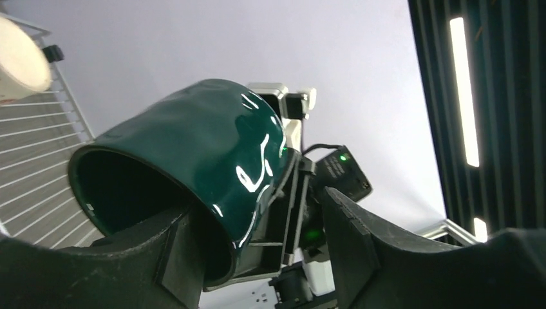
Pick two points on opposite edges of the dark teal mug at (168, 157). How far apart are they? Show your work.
True span ≈ 7.6 cm
Endpoints: (111, 128), (266, 207)
Span in the image = √((266 − 111)² + (207 − 128)²) = 174 px
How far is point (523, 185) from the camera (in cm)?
183.3
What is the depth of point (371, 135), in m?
0.821
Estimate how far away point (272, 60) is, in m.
0.726
